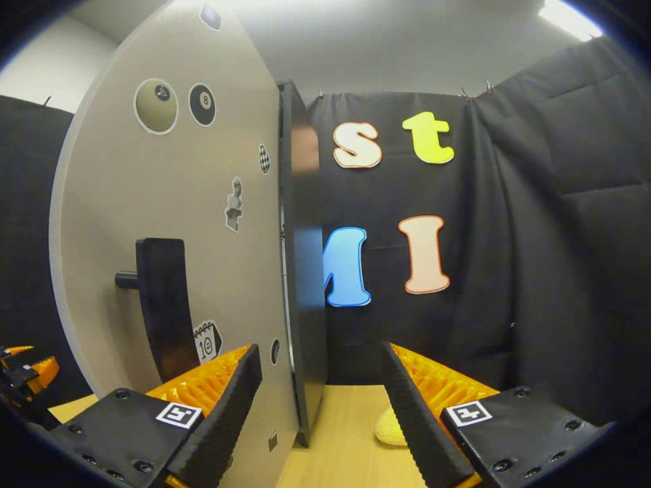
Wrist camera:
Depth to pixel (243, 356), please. About 5.2 inches
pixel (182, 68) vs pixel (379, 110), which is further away Pixel (379, 110)
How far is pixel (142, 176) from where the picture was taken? About 4.4 inches
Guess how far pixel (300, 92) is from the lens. About 38.4 inches
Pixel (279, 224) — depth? About 14.2 inches
